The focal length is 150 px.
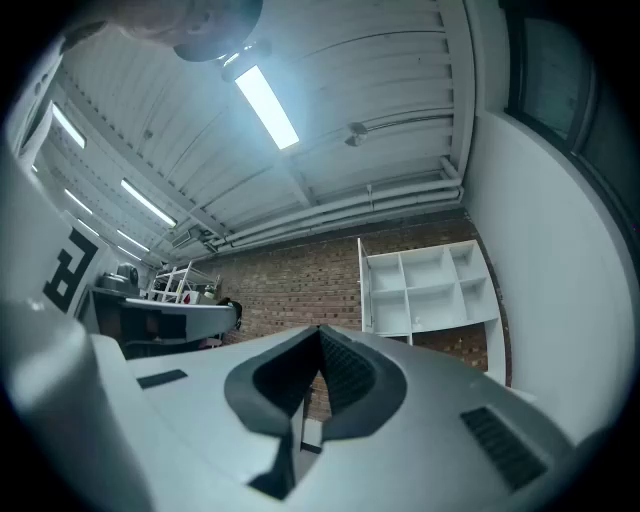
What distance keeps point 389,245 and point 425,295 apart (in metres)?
0.645

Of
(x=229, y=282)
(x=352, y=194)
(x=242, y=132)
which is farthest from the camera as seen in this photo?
(x=229, y=282)

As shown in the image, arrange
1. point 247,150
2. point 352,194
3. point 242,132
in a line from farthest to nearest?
1. point 352,194
2. point 247,150
3. point 242,132

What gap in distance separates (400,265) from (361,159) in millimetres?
1164

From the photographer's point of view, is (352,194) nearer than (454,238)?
No

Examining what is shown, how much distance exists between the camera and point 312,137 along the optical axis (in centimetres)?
126.2

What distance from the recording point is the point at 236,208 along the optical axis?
2.177m

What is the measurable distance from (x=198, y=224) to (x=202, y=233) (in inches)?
8.40

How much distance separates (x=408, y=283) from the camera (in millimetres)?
1242

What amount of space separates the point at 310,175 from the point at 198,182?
5.302 feet

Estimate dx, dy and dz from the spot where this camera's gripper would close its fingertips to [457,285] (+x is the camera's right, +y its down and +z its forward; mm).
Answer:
(1010, 167, 764)

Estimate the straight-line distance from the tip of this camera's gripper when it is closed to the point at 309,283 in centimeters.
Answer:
165.7

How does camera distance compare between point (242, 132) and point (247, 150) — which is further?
point (247, 150)

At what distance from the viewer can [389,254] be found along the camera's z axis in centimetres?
120.4

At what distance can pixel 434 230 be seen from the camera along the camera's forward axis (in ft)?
4.654

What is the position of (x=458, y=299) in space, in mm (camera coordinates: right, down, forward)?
(1003, 320, 848)

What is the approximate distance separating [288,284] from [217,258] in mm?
2097

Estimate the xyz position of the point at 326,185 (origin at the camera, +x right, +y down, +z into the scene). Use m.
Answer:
(0.081, -0.862, 1.769)

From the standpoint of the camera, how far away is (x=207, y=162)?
144.5 cm

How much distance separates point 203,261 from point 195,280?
842 millimetres

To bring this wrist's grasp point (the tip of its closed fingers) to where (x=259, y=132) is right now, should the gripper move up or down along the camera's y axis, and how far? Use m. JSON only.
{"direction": "up", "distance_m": 1.130}

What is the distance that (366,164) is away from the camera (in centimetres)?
147.6

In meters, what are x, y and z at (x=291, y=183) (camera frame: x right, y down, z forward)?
(-0.307, -0.778, 1.535)

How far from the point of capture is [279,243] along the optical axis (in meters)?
2.277

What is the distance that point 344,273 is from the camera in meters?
1.626

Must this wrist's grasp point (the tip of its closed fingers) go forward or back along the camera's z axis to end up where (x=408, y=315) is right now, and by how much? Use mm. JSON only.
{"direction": "forward", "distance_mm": 825}

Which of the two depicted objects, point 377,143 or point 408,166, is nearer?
point 377,143
